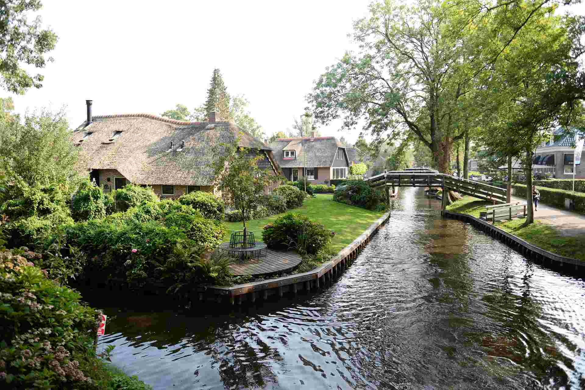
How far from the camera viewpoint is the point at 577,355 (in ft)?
28.2

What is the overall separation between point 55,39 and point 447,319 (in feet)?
72.0

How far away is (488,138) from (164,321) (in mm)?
15558

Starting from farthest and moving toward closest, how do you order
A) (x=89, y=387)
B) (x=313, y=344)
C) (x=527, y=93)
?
1. (x=527, y=93)
2. (x=313, y=344)
3. (x=89, y=387)

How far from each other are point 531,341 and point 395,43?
94.0 feet

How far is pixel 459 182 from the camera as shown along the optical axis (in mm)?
30656

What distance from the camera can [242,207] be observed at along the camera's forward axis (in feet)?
45.2

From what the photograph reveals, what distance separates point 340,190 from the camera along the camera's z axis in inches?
1307

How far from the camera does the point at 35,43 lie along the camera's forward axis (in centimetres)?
1908

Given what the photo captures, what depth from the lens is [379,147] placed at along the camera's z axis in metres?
36.5

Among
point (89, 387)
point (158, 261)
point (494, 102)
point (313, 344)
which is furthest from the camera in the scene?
point (494, 102)

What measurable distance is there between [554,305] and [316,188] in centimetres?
3445

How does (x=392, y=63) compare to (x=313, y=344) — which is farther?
(x=392, y=63)

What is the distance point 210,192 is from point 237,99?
46876 mm

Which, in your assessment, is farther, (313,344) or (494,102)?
(494,102)

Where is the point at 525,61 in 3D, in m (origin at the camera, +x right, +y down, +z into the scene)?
(9.35, -5.36, 15.01)

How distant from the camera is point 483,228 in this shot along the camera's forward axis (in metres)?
23.9

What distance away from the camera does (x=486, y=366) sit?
26.7 feet

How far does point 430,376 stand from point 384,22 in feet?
102

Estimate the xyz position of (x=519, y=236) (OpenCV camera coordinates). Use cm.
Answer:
(1169, 211, 1930)

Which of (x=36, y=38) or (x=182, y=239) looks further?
(x=36, y=38)

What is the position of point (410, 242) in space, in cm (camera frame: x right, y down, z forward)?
(651, 259, 2059)

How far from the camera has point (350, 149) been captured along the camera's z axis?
70688mm
